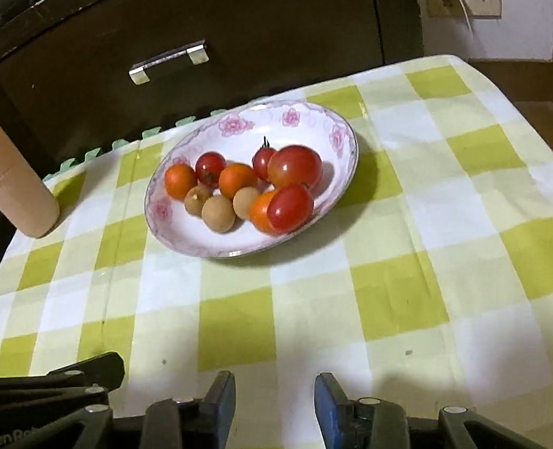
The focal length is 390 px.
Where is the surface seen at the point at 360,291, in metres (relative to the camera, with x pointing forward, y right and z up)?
(0.255, 0.056, -0.043)

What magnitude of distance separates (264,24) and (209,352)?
0.327m

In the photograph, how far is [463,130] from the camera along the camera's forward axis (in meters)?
0.324

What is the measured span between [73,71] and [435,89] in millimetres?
403

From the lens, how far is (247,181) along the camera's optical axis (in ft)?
1.032

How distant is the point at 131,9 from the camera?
358 mm

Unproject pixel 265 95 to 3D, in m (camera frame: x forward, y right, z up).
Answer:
(0.444, -0.013, 0.151)

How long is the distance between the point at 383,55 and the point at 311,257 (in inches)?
10.38

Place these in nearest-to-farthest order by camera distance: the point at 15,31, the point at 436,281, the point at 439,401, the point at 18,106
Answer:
the point at 439,401 → the point at 436,281 → the point at 15,31 → the point at 18,106

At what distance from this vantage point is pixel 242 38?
0.394m

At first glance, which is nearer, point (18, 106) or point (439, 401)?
point (439, 401)

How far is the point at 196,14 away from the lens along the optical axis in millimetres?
371

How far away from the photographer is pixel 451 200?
0.923 ft

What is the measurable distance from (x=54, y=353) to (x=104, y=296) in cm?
6.8

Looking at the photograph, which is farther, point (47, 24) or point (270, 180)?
point (47, 24)

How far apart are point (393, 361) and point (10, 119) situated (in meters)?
0.538

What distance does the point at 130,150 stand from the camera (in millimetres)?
452

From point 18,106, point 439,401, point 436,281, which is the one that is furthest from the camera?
point 18,106

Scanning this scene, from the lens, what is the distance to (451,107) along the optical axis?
346 millimetres

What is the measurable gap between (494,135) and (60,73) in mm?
470

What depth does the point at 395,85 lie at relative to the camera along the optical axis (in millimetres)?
389

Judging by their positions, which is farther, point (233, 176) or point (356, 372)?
point (233, 176)

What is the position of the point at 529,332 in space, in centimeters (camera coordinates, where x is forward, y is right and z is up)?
(20.0, 15.6, -5.9)
